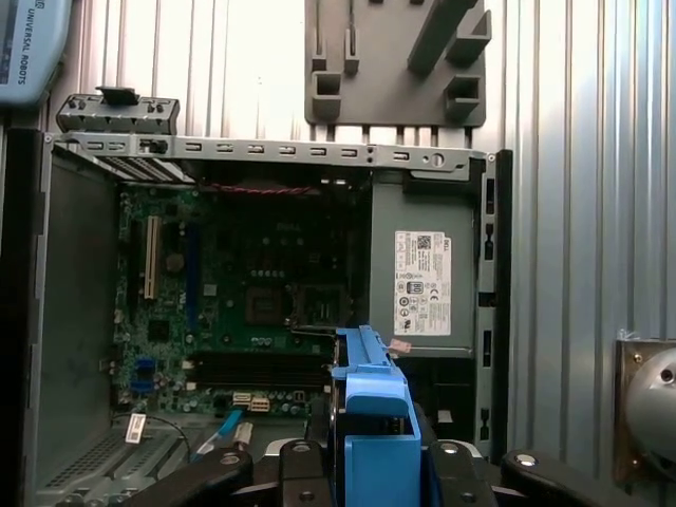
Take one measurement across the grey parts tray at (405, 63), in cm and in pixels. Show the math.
Real size ≈ 20.4 cm
Edge pixels: (305, 63), (484, 63)
Size in the image = 484 − 305 = 179 px
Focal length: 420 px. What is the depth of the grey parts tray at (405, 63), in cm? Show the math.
Distance = focal length × real size ÷ size in the image = 420 × 20.4 ÷ 179 = 47.9 cm
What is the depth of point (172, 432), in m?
0.43
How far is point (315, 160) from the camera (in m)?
0.30
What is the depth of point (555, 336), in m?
0.47
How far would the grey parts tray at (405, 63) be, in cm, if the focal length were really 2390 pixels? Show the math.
Distance = focal length × real size ÷ size in the image = 2390 × 20.4 ÷ 179 = 272.4 cm
